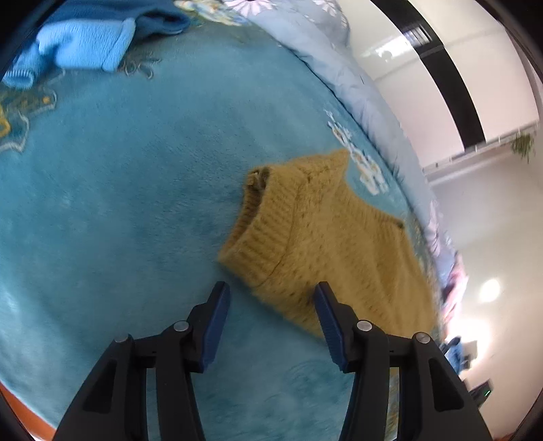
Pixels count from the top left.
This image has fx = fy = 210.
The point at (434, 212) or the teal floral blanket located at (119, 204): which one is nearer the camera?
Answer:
The teal floral blanket located at (119, 204).
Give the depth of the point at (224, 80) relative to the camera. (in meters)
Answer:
0.178 m.
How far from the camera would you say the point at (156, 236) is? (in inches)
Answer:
4.1 in.
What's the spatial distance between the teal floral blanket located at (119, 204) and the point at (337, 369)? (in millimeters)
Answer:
222 mm.
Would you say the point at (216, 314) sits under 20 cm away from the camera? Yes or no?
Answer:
Yes.
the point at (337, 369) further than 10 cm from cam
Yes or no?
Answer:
Yes.
